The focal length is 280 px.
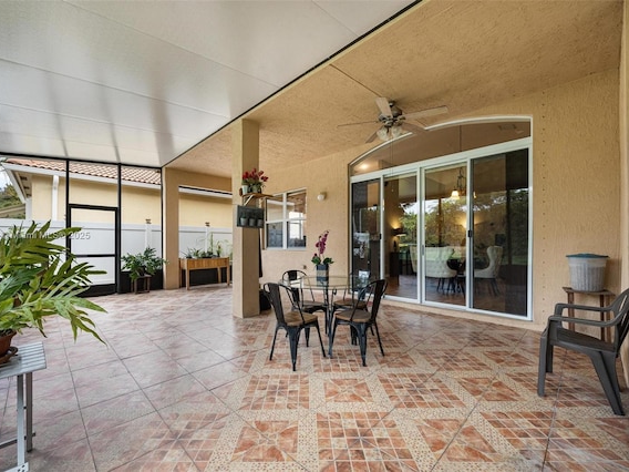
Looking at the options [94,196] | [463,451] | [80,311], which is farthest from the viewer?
[94,196]

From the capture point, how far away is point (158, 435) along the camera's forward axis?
1.76m

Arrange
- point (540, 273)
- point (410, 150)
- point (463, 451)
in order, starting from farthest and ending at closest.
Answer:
point (410, 150), point (540, 273), point (463, 451)

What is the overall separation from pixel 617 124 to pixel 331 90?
332 centimetres

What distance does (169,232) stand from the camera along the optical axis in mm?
7196

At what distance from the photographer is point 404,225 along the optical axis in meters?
5.32

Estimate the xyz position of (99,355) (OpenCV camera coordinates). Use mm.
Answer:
(-2399, 1321, 3022)

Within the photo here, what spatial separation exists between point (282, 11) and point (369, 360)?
3.33m

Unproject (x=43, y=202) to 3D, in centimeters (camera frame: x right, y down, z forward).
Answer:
(-594, -74, 590)

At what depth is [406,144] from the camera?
5.26 m

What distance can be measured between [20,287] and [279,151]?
5.14m

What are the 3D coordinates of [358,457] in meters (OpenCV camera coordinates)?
(0.24, 1.26, 1.62)

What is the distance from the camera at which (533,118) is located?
12.9 feet

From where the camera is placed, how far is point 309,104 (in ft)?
13.1

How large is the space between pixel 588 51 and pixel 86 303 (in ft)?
15.9

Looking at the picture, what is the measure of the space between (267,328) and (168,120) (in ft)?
11.9

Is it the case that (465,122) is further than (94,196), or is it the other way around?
(94,196)

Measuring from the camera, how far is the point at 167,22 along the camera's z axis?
8.03 ft

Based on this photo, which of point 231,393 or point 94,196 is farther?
point 94,196

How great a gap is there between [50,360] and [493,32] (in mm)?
5477

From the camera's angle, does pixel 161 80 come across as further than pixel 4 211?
No

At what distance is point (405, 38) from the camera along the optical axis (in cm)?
271

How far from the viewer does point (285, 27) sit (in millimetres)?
2552
